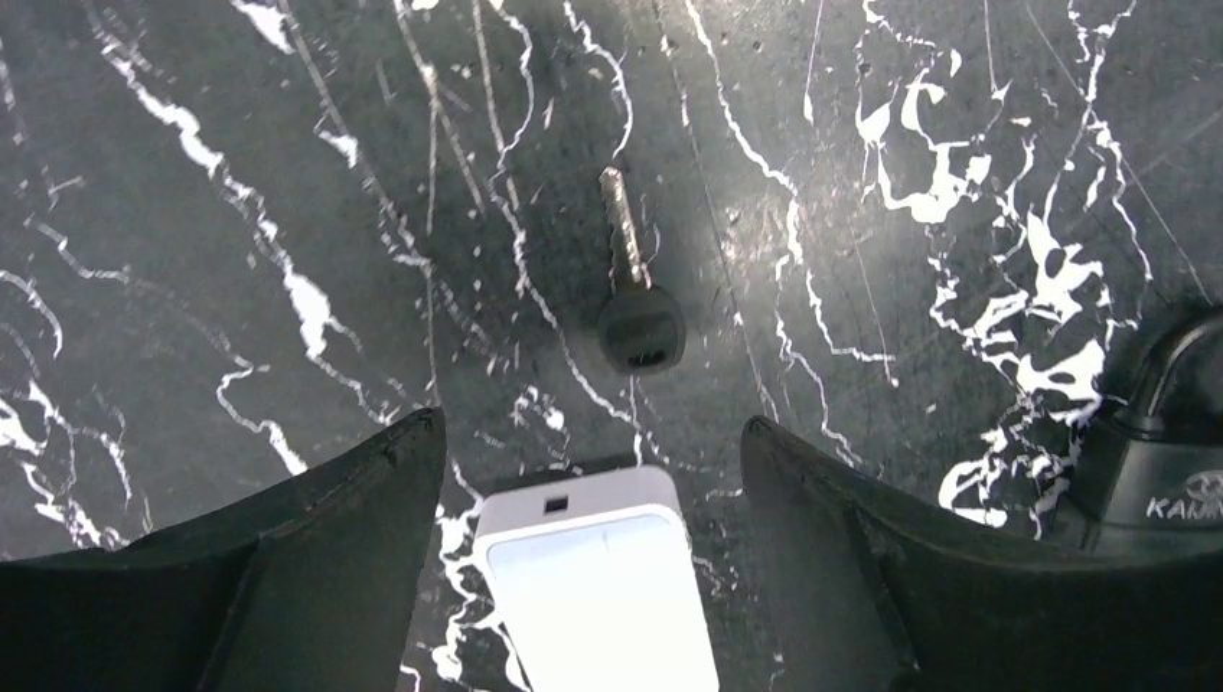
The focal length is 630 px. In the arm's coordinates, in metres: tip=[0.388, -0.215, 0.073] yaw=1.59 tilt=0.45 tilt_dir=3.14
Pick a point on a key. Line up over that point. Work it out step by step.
Key: at (643, 332)
Spot straight below the gripper: (591, 338)
Error right in the image ≈ 0.017 m
Error up in the image ≈ 0.005 m
Image right, in the arm's axes = (cos(yaw), sin(yaw)) = (cos(1.59), sin(1.59)) = (-0.019, 1.000)
Image up, in the arm's axes = (-sin(yaw), cos(yaw)) = (-1.000, -0.019)
Move = error right * image right + error up * image up = 0.017 * (-0.019, 1.000) + 0.005 * (-1.000, -0.019) = (-0.005, 0.017) m
Goal = tip + move = (0.388, -0.215) + (-0.005, 0.017) = (0.383, -0.198) m
Length of the move = sqrt((-0.005)^2 + 0.017^2) = 0.018 m
Lined up before moving (within 0.02 m)? 0.018 < 0.02, so yes
